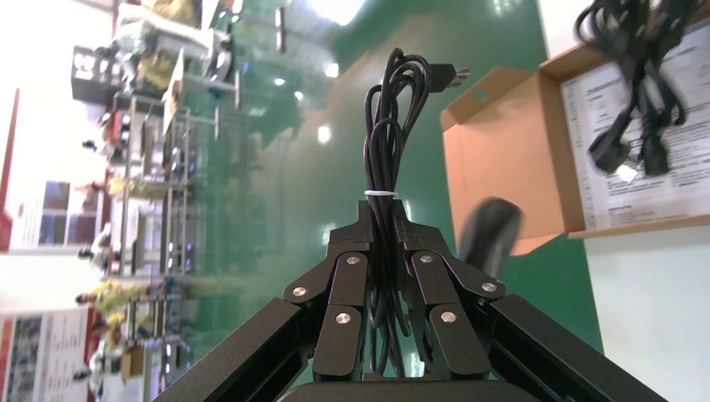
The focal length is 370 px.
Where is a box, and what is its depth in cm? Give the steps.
Location: (504, 121)
Edges: (555, 58), (584, 237)
Size in the image = √((584 - 555)² + (237 - 58)²) = 181 px
Real size ≈ 23.2 cm
Depth = focal length · real size / size in the image = 370 · 23.2 / 181 = 47.4 cm
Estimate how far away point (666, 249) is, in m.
0.41
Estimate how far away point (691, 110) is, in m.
0.39
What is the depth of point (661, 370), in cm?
40.2
